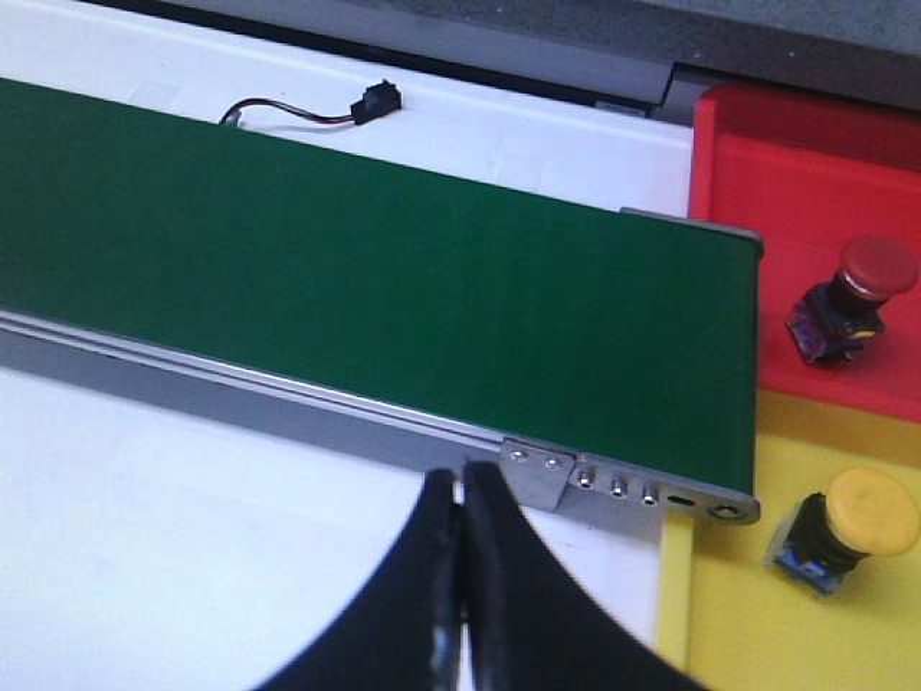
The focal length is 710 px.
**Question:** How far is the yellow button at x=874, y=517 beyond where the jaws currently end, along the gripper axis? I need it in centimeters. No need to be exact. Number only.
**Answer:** 15

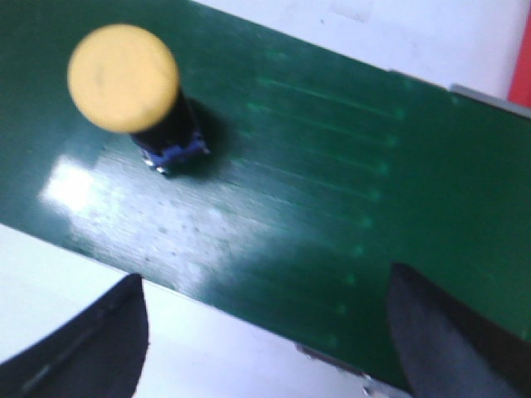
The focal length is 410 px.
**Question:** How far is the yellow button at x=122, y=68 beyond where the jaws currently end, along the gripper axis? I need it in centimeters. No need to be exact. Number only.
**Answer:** 4

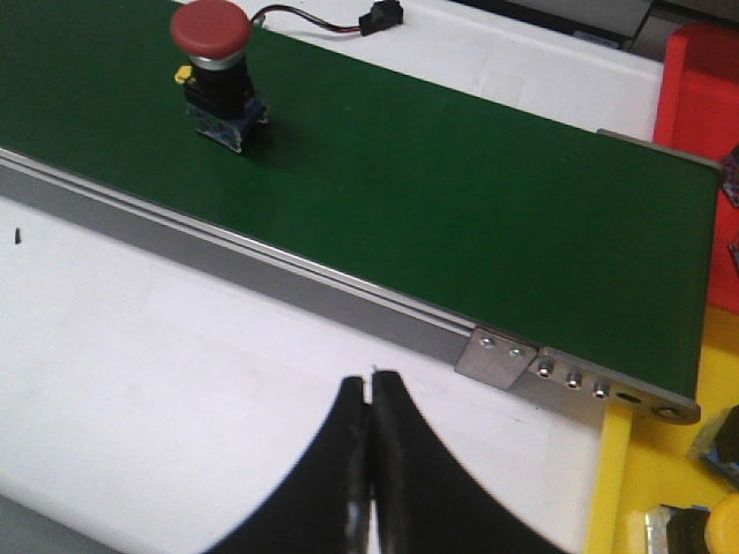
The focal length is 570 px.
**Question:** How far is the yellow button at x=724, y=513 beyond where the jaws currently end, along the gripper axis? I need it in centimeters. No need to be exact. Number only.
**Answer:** 10

